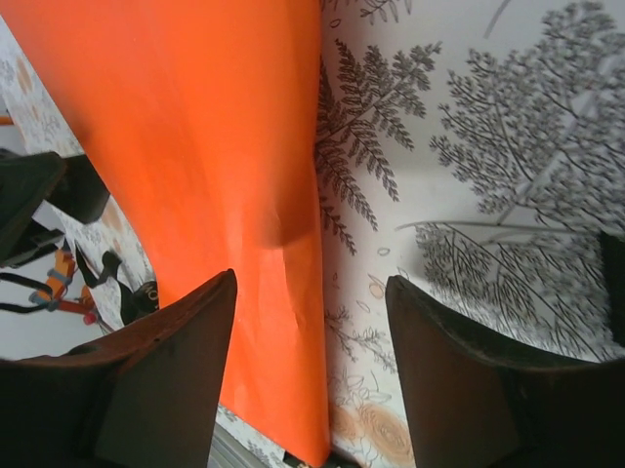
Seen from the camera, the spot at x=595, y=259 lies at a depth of 10 cm.
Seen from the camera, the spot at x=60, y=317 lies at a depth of 78 cm.
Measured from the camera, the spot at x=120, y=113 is 20 cm away.
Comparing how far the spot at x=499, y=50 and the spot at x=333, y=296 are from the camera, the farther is the spot at x=333, y=296.
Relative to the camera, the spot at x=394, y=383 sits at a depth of 19 cm.
